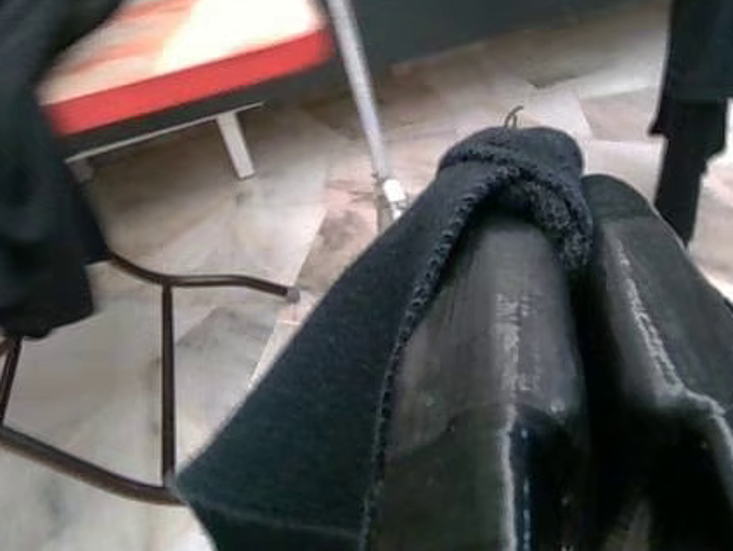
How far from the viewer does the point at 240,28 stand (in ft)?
1.305

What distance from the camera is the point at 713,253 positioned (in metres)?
1.187

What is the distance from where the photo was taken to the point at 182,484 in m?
0.096

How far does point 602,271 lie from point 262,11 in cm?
38.6

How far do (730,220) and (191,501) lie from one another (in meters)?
1.350

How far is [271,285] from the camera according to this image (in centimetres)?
126.7

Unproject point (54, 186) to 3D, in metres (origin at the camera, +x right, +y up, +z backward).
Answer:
(-0.160, 0.047, -0.376)

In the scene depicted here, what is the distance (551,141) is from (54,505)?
1.137 meters

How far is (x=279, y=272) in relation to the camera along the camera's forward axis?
135.3cm

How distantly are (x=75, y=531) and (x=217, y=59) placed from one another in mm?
859

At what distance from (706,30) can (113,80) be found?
0.720m

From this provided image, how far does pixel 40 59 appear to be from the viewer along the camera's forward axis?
0.381 meters

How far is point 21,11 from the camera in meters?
0.394

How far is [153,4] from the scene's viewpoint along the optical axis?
0.446 metres

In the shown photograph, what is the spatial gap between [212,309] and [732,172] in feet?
3.440

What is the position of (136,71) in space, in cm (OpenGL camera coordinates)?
(-12.2, 10.9, -37.9)

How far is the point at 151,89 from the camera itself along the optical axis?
1.240 feet

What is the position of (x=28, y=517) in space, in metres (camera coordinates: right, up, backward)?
(-0.467, -0.333, -1.061)
